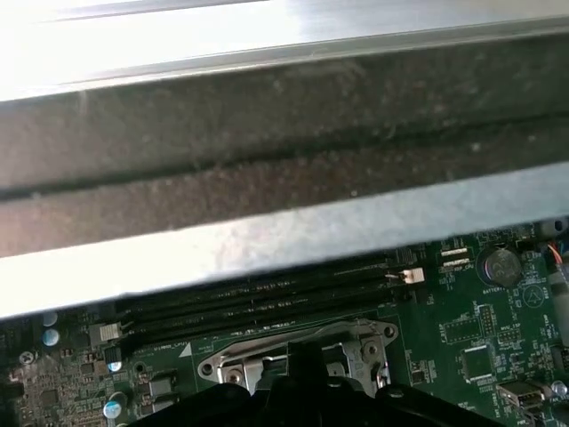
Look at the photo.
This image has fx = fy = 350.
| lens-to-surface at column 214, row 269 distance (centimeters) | 3.2 |
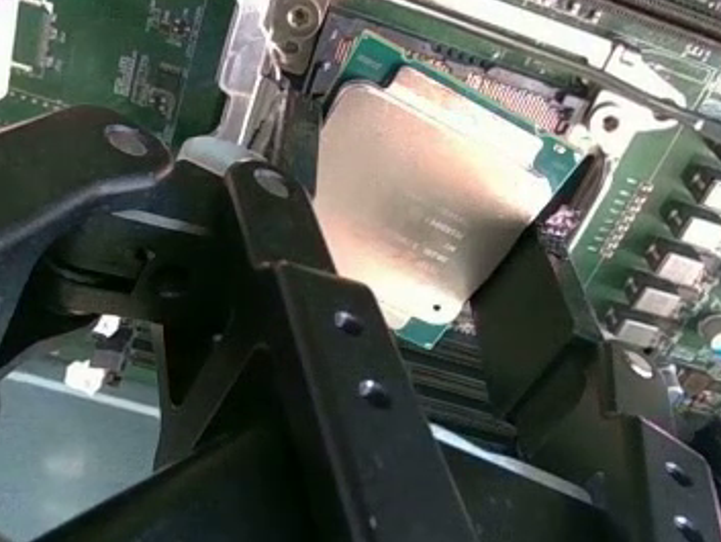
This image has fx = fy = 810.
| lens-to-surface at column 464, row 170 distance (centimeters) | 14.4 |
